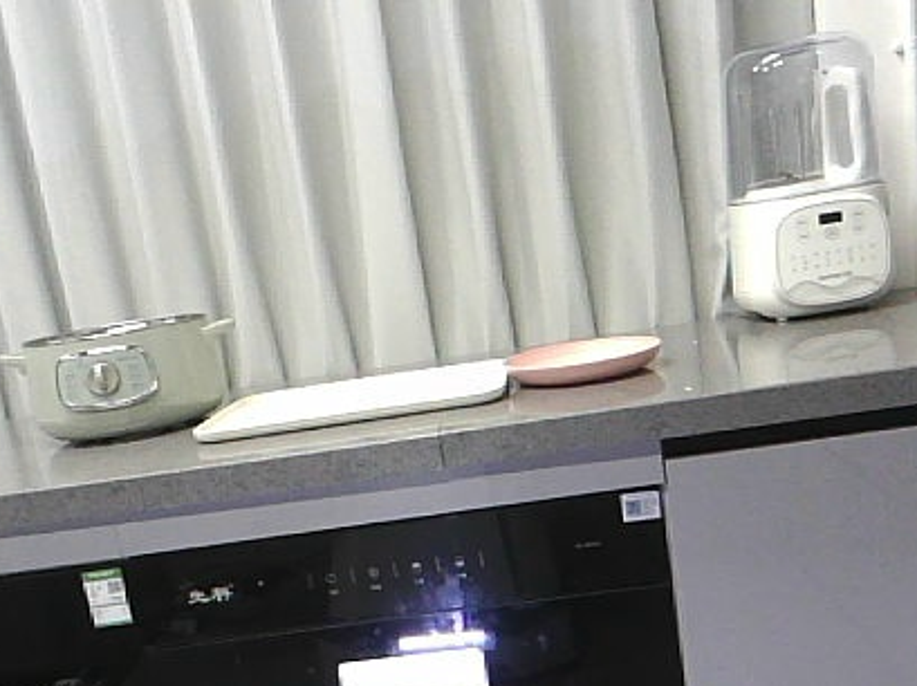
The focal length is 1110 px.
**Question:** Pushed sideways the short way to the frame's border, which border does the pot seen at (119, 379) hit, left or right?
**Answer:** left

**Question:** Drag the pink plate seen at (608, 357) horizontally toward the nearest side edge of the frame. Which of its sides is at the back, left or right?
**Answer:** left

